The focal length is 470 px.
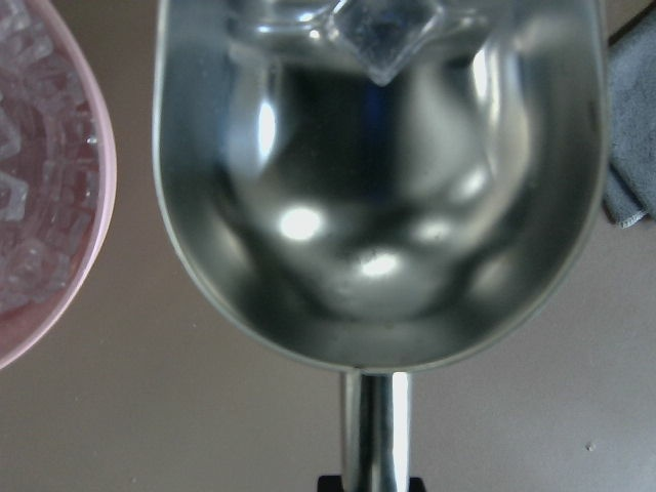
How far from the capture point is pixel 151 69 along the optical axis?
276mm

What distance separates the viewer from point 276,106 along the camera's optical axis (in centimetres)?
15.9

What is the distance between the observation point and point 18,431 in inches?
11.66

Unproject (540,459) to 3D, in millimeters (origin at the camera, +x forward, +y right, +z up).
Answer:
(356, 159, -162)

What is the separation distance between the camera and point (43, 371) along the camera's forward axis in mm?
292

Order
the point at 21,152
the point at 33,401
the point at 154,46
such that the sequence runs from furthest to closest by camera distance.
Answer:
the point at 33,401 → the point at 154,46 → the point at 21,152

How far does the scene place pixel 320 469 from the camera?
0.331 metres

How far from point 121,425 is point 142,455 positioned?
0.99 inches

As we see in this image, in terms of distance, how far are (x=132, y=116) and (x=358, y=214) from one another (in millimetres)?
185

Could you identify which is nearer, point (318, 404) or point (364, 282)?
point (364, 282)

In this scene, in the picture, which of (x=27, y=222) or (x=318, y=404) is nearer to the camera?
(x=27, y=222)

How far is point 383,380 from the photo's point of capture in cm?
11.2

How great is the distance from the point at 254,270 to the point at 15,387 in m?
0.236

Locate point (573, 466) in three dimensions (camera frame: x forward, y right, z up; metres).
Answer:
(0.361, 0.187, -0.170)

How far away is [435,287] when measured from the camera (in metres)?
0.154

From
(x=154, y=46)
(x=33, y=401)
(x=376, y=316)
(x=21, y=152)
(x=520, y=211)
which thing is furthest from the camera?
(x=33, y=401)

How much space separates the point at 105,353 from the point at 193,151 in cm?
20.0

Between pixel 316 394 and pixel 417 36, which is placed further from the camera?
pixel 316 394

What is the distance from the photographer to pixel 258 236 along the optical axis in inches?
5.99

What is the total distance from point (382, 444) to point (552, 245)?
0.115 meters

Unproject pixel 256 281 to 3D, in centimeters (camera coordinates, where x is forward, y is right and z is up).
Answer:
(14.7, -2.2, -1.1)

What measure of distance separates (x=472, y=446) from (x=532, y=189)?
238mm

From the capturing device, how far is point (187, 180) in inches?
5.86
